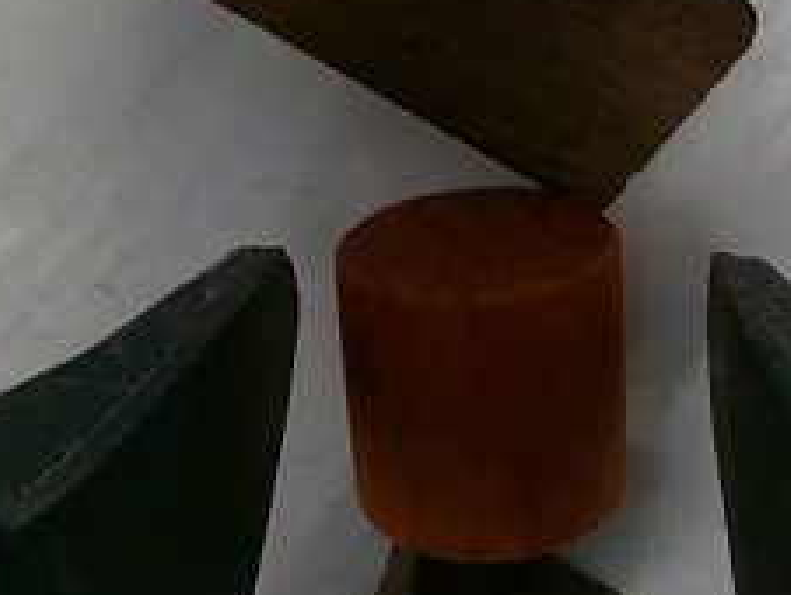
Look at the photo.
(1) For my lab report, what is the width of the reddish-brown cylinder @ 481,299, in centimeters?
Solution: 2.8 cm
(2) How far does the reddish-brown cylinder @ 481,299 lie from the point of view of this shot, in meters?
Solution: 0.130 m
